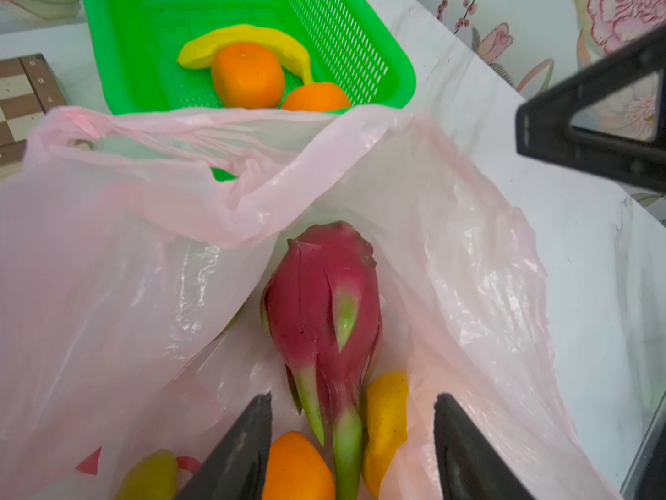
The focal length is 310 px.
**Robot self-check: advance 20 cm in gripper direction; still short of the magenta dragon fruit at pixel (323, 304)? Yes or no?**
no

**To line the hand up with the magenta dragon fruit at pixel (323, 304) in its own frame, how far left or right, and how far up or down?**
left 1.8 cm, down 3.6 cm

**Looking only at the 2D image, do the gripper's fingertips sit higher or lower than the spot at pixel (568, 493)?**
higher

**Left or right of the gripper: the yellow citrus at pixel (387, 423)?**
right

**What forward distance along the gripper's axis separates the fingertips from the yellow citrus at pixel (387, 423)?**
approximately 5.8 cm

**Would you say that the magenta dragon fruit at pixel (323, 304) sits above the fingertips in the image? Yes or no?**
yes

